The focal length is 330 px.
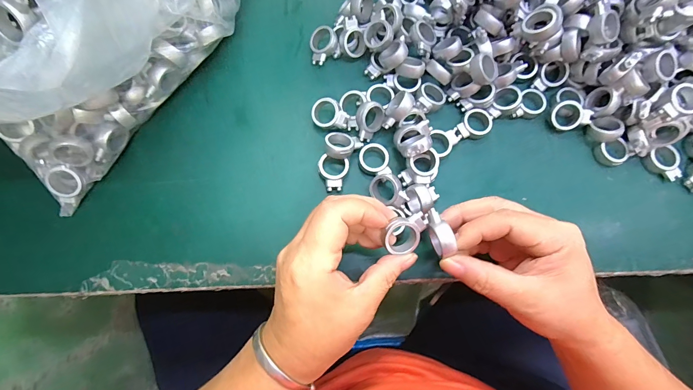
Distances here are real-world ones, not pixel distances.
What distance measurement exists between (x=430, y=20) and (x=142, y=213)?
1.018 feet

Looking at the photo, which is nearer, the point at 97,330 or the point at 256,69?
the point at 256,69

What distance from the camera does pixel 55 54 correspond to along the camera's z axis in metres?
0.202

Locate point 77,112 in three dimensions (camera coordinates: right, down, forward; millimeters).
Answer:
(-198, -60, 239)

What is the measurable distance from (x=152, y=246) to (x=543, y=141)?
1.166ft

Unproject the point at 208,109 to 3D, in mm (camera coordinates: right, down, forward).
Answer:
(-126, -78, 297)

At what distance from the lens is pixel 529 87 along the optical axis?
312mm

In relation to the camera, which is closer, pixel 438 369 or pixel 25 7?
pixel 25 7

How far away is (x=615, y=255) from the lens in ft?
0.908

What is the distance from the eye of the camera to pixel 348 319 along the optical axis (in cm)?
19.6

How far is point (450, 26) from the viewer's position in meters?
0.315

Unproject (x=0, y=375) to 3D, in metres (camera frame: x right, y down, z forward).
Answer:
(-0.959, 0.500, 0.902)

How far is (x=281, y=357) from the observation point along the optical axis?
19.7cm

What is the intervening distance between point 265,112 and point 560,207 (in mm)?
277

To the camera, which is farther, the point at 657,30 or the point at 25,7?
the point at 657,30

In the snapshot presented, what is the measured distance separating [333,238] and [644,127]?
29.4 cm

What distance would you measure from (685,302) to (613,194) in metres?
0.932

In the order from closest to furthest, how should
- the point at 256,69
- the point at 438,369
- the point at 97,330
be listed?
the point at 256,69 → the point at 438,369 → the point at 97,330

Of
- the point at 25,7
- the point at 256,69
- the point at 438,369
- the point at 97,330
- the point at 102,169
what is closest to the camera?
the point at 25,7

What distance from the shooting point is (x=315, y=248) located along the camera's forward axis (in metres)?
0.185

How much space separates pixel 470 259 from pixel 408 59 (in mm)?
188

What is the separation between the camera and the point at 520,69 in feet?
0.965

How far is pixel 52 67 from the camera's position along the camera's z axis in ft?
0.670
